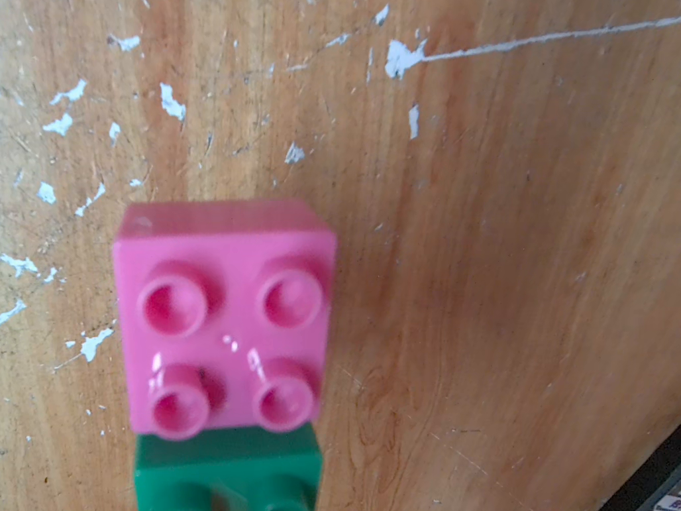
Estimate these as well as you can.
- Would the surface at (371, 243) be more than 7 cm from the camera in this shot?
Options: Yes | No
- Yes
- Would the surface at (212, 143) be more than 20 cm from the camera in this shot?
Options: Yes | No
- No
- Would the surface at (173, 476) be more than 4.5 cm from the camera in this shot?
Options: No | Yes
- Yes
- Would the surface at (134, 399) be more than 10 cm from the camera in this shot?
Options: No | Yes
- No
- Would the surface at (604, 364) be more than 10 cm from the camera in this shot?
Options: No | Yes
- Yes
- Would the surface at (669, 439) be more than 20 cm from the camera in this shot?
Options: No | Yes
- Yes
